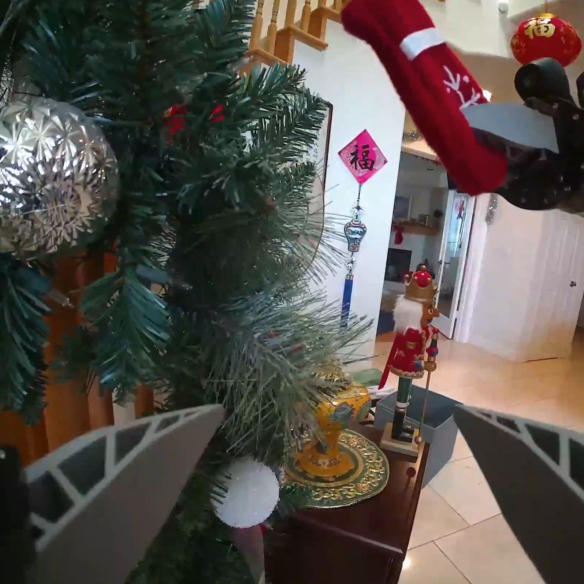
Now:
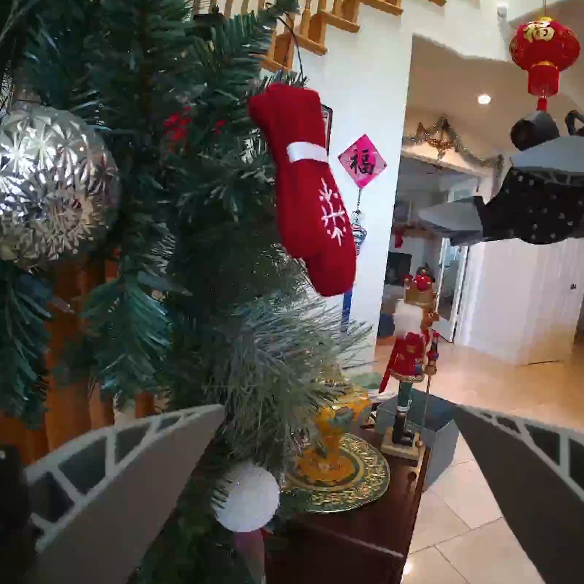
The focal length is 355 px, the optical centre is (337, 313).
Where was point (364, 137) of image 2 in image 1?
[365, 133]
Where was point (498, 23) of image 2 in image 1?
[499, 19]
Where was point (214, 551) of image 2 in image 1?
[213, 546]
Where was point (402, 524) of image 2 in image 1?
[401, 519]
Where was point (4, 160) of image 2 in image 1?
[3, 152]
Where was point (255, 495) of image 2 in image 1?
[255, 490]
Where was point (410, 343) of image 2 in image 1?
[410, 340]
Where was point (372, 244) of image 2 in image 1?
[372, 240]
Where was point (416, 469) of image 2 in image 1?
[415, 465]
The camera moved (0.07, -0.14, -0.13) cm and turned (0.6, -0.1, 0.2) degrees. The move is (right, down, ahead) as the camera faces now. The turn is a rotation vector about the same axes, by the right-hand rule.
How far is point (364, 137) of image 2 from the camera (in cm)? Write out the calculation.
Match in image 1: (365, 133)
Lens distortion: too large to triangulate
Depth ≈ 192.8 cm
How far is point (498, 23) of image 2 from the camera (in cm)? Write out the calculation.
Match in image 1: (499, 19)
Lens distortion: too large to triangulate
Depth ≈ 206.4 cm
